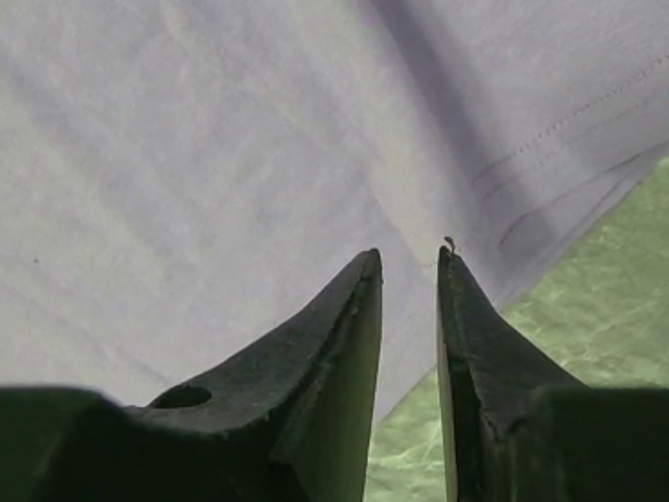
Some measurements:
What depth does the camera see the spot at pixel (544,158) at? Give it in centimetres. Answer: 20.0
How much distance separates the camera from the spot at pixel (607,149)? Give it in centimetres. Answer: 19.3
What's the z-distance of the spot at pixel (596,101) from the camera? Give it in centimetres. Answer: 18.4
